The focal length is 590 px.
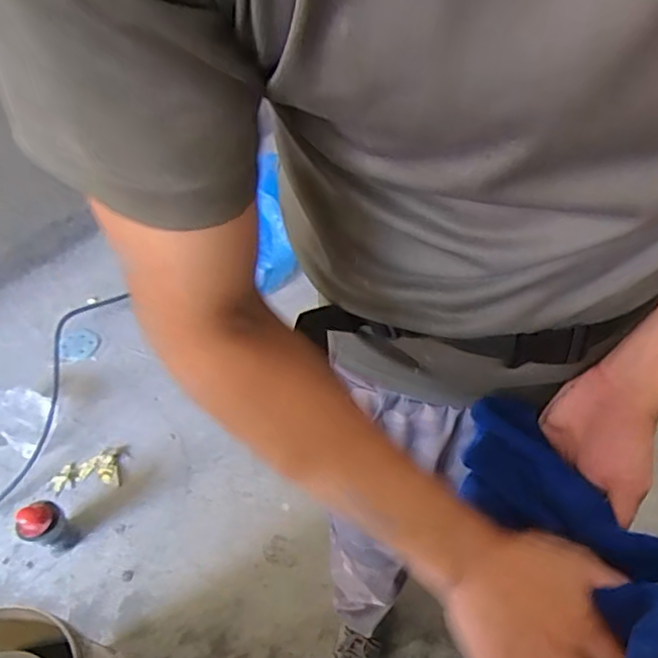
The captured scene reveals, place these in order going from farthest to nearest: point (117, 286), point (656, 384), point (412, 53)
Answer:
point (117, 286)
point (656, 384)
point (412, 53)

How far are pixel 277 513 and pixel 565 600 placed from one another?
3.366 feet

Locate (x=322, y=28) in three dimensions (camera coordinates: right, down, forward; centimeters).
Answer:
(-0.1, -9.8, 23.2)

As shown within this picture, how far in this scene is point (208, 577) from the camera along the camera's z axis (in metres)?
1.207

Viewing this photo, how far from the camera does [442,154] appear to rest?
0.282m

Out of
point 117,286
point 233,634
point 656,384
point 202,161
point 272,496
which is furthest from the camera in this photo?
point 117,286

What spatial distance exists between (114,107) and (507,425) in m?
0.357

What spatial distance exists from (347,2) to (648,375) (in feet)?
0.998

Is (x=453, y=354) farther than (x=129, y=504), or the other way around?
(x=129, y=504)

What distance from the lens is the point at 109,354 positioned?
1746 millimetres

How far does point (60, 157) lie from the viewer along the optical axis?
291 mm

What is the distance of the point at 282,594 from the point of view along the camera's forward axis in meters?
1.162

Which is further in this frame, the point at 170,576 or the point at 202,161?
the point at 170,576

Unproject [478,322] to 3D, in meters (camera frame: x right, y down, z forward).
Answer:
(0.100, 0.001, 0.394)

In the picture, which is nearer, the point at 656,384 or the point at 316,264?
the point at 656,384

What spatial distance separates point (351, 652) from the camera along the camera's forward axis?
40.13 inches

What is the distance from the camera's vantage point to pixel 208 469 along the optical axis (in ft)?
4.618

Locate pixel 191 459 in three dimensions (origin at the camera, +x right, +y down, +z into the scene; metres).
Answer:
(-0.358, 0.355, 1.508)

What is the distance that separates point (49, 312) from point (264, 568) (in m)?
1.195

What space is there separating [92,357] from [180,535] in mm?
665

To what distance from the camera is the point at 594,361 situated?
432 mm

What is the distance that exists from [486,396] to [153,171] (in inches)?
13.33

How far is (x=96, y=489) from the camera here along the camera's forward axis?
142.6 cm
